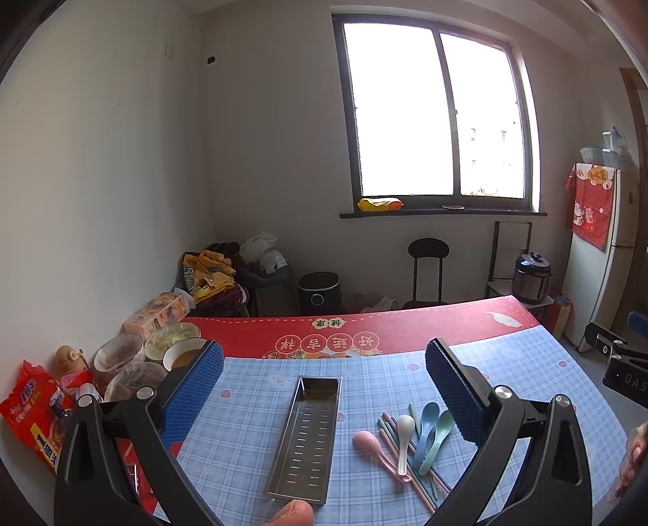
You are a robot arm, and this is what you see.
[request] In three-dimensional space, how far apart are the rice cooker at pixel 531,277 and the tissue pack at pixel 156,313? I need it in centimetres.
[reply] About 182.0cm.
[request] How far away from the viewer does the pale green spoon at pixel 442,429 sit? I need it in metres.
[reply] About 0.353m.
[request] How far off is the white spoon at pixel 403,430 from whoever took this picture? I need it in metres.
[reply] About 0.366m.
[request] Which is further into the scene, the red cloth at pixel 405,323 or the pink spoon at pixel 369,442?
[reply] The red cloth.
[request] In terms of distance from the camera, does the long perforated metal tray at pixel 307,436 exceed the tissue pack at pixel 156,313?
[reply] No.
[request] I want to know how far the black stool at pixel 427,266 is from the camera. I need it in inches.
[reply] About 55.7in.
